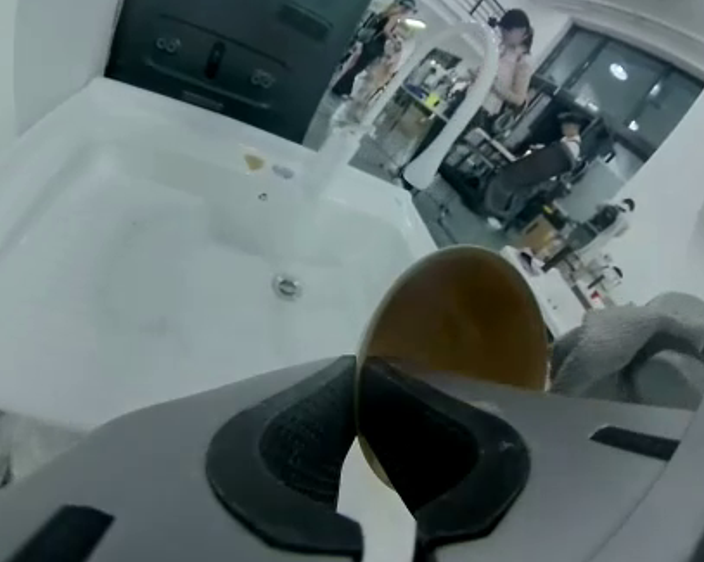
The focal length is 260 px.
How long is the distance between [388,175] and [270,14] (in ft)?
6.081

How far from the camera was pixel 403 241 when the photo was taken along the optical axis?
1.752ft

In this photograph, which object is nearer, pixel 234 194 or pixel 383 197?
pixel 234 194

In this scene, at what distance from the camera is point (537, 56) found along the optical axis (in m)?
3.260

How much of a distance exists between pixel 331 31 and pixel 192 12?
0.998ft

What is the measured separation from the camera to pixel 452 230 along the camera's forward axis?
216.9 centimetres

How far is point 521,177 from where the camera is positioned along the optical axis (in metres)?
1.230

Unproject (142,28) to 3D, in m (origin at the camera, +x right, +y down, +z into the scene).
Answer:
(-0.450, -0.499, 0.301)

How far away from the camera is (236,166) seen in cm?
38.0

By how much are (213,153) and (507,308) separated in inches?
17.41

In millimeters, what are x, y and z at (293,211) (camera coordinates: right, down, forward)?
(-107, -124, 459)

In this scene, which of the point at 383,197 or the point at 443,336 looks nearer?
the point at 443,336

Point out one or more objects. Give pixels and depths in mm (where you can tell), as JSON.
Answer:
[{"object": "bowl", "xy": [466, 319], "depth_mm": 145}, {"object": "grey cloth", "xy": [658, 339]}]

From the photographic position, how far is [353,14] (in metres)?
0.403

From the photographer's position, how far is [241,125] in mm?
404

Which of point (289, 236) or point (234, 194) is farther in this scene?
point (289, 236)

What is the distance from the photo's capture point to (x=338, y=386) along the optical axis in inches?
3.82

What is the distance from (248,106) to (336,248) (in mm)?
405
